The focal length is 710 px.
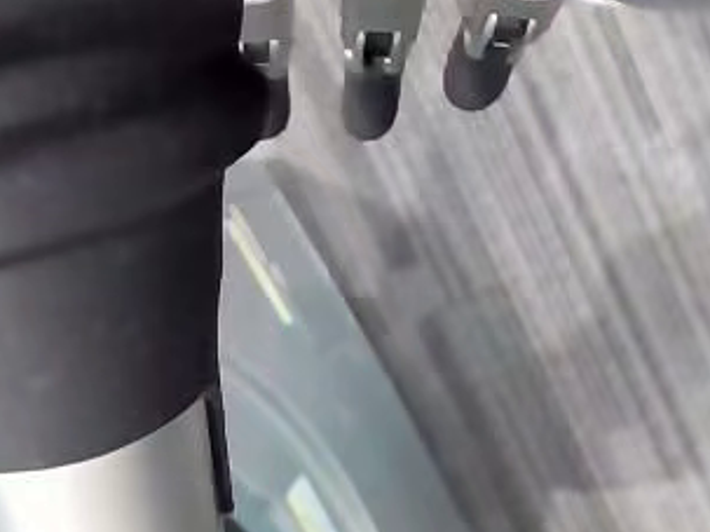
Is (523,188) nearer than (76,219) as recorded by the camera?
No

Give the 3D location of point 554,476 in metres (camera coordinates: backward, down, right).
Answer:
(-0.643, 0.184, 0.169)

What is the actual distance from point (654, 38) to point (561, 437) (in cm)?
32.2

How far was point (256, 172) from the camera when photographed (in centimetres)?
61.9

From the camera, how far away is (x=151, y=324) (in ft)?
0.22

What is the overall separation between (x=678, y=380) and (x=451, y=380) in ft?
0.57

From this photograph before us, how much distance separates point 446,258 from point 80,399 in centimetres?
56.6

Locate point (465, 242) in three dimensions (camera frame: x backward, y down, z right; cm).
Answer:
(-61.4, -1.9, 8.9)

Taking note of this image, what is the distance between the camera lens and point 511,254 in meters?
0.61

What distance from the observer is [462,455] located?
658 mm

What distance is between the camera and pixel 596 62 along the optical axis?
1.849ft

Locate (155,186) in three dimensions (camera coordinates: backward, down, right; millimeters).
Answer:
(-60, -7, -17)

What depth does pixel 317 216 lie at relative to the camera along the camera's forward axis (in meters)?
0.64

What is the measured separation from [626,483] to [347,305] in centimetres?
27.5

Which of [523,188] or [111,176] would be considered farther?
[523,188]

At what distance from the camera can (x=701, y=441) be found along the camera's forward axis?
1.995 feet

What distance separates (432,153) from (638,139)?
0.15m

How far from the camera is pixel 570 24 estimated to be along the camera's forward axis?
0.56 metres

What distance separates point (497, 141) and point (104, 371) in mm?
555

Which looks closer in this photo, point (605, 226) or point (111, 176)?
point (111, 176)

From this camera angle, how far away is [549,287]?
607mm
